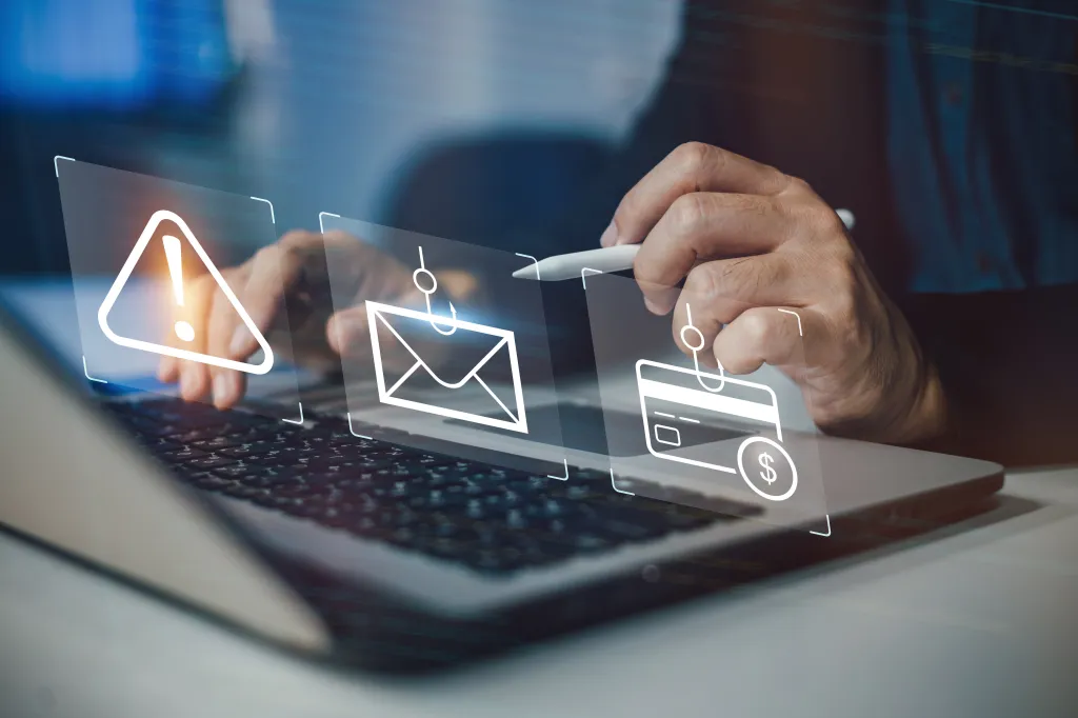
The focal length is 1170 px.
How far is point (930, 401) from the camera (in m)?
0.58
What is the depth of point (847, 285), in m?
0.55
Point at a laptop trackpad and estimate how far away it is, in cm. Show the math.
Position in the image: (594, 430)
Edge pixels: (450, 420), (743, 434)
Size in the image = sqrt((743 - 450)^2 + (434 - 420)^2) = 293 px
True size ≈ 12.0 cm
Depth = focal length * true size / size in the image = 1170 * 12.0 / 293 = 47.9 cm
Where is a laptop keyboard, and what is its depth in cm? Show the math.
Position in the image: (406, 491)
Edge pixels: (104, 404), (757, 512)
Size in the image = sqrt((757 - 104)^2 + (512 - 404)^2) = 662 px
True size ≈ 25.2 cm
Depth = focal length * true size / size in the image = 1170 * 25.2 / 662 = 44.5 cm
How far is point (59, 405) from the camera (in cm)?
47.6
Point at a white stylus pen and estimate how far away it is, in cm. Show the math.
Position in the image: (603, 258)
Edge pixels: (513, 274), (853, 216)
Size in the image = sqrt((853 - 513)^2 + (274 - 216)^2) = 345 px
True size ≈ 14.9 cm
Depth = focal length * true size / size in the image = 1170 * 14.9 / 345 = 50.5 cm
